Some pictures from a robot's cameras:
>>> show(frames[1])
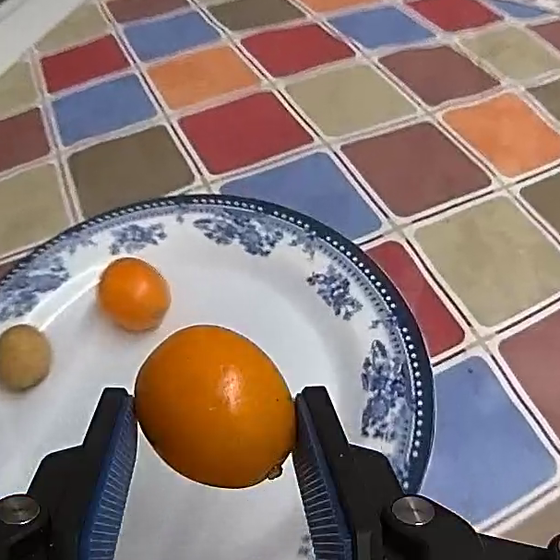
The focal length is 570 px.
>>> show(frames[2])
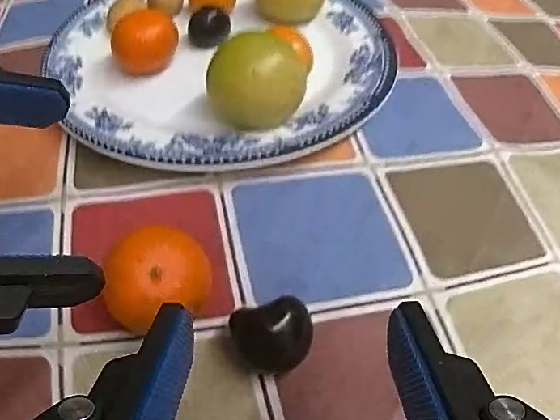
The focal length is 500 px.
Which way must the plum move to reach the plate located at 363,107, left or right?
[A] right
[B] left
[A] right
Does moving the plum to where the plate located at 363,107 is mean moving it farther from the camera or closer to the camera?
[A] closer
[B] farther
[B] farther
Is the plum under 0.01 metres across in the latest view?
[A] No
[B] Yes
[A] No
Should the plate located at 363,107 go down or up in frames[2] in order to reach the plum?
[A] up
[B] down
[B] down
